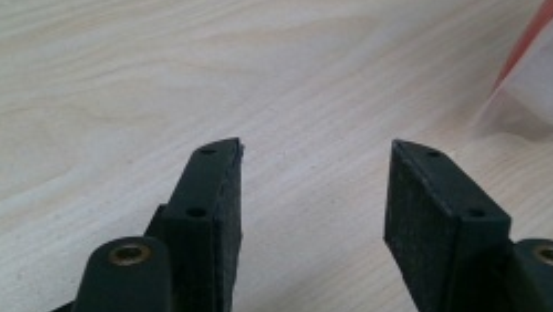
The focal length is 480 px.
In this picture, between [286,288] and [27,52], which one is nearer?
[286,288]

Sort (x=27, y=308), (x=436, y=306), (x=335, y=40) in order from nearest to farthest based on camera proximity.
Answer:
(x=436, y=306) → (x=27, y=308) → (x=335, y=40)

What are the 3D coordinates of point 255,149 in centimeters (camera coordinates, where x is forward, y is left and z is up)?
(15.5, 0.7, 0.2)

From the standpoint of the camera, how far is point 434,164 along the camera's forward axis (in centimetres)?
9.5

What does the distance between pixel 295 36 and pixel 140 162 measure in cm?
7.7

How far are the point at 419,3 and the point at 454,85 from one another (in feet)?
0.145

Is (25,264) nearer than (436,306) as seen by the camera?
No

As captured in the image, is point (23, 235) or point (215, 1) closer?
point (23, 235)

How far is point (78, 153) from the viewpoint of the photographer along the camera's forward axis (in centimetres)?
14.7

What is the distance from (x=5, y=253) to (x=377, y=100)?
126mm

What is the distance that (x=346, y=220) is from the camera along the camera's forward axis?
14.5cm

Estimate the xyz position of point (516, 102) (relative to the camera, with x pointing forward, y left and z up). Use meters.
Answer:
(0.152, -0.076, 0.017)

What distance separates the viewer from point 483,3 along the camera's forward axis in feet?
0.686

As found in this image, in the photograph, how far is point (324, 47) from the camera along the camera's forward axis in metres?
0.182

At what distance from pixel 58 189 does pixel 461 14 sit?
0.170 m

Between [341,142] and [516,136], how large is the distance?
65 mm

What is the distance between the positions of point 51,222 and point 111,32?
0.073m

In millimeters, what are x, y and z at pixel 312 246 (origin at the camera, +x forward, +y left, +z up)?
(139, -11, -27)

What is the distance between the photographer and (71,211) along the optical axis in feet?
0.449

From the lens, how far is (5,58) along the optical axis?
6.33 inches

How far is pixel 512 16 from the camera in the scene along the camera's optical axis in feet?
0.679

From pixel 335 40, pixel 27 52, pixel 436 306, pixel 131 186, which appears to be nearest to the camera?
pixel 436 306

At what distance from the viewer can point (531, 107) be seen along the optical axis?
0.153 m
